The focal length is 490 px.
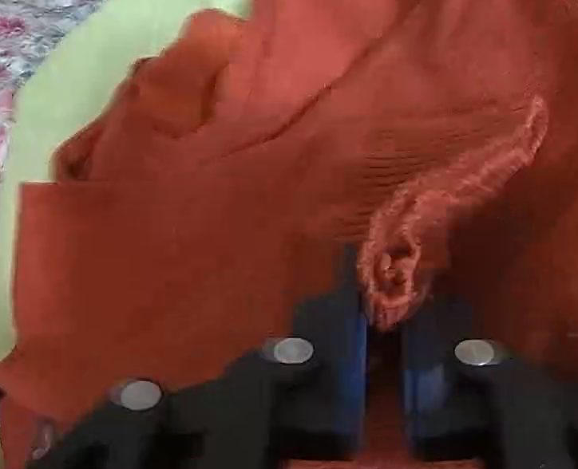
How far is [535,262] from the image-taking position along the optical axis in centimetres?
10.3

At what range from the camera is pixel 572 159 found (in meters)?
0.108

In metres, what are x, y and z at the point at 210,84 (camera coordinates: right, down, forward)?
(-0.045, -0.080, 0.260)

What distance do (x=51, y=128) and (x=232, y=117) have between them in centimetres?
36.0

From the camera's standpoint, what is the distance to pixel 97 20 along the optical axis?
0.447m

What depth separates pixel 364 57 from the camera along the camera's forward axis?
19.0cm

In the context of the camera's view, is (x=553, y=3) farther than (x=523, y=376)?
Yes

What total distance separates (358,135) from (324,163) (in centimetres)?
1.6

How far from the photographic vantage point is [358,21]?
198 mm

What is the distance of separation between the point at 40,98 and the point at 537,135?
1.906ft

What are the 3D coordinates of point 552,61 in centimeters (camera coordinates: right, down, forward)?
(7.5, -4.8, 12.1)

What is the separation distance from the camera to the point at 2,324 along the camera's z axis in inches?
19.25

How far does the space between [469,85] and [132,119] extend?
0.742ft

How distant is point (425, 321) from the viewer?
0.092 metres

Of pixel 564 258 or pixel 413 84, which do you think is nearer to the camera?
pixel 564 258

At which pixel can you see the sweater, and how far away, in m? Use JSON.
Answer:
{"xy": [543, 52], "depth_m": 0.124}

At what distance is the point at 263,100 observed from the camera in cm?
22.4

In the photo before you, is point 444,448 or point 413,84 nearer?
point 444,448
